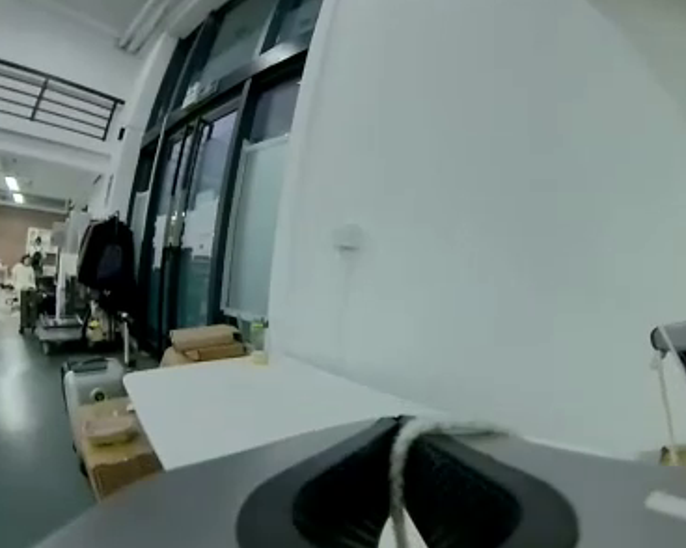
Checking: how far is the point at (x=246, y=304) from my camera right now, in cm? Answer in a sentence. The point at (x=246, y=304) appears at a camera distance of 195.9 cm.
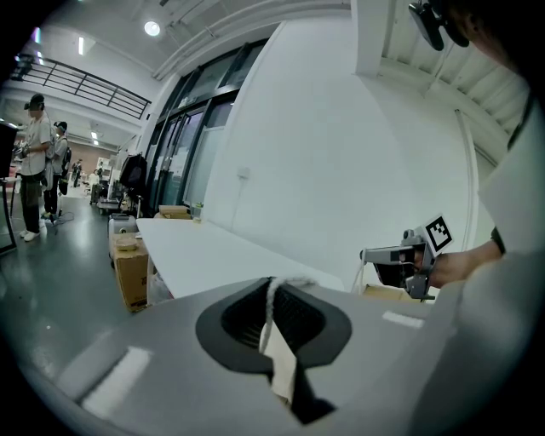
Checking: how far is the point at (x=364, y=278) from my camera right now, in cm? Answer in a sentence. The point at (x=364, y=278) appears at a camera distance of 66.8 cm.
